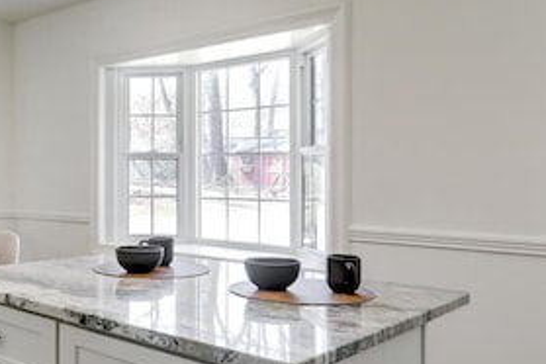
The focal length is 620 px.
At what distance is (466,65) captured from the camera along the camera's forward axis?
279 centimetres

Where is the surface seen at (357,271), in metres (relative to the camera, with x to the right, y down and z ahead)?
(0.20, 0.22, 1.64)

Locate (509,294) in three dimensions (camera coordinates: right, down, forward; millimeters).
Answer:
(891, 445, 2707)

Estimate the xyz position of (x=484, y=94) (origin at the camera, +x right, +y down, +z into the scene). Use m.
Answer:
(0.81, -0.34, 2.75)

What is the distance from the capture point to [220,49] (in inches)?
146

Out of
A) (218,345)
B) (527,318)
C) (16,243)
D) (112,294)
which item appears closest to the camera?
(218,345)

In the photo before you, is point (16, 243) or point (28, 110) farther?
point (28, 110)

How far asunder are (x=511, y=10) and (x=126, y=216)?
2582 millimetres

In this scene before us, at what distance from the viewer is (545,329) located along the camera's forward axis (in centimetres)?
265

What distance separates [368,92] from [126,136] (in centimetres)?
185

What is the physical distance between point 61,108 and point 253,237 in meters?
1.70

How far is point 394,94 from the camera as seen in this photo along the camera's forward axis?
2.96 m

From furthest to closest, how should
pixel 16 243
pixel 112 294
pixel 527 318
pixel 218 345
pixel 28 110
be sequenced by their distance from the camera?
1. pixel 28 110
2. pixel 16 243
3. pixel 527 318
4. pixel 112 294
5. pixel 218 345

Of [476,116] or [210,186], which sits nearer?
[476,116]

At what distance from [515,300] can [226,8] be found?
201cm

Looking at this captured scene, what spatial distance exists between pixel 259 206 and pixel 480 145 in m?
1.40

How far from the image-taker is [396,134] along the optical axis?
9.68ft

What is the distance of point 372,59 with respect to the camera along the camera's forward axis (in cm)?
301

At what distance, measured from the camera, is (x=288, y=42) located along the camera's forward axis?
3.61 m

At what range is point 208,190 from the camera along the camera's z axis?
13.2 ft

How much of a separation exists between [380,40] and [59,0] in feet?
7.54

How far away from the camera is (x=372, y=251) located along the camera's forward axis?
9.88 feet

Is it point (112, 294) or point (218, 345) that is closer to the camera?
point (218, 345)
